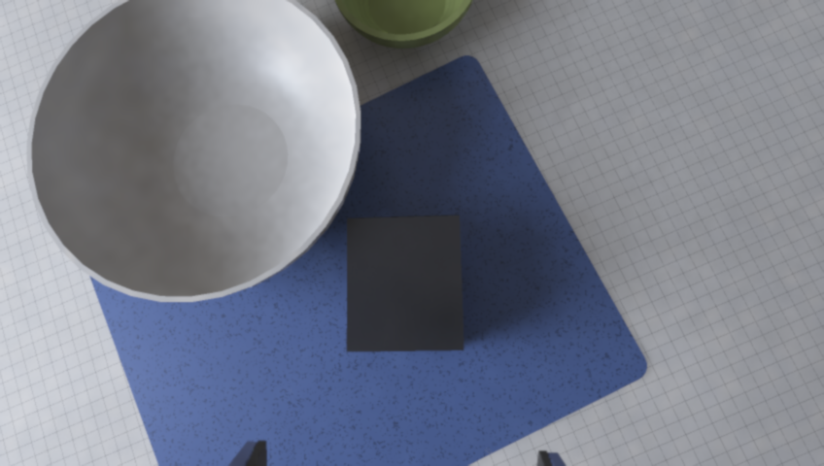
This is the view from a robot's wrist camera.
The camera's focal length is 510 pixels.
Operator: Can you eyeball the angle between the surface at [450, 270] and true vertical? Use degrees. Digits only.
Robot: 90
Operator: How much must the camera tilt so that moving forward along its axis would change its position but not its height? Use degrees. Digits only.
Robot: 80
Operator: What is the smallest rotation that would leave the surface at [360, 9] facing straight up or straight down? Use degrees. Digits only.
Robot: 46
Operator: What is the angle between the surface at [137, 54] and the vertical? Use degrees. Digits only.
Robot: 37
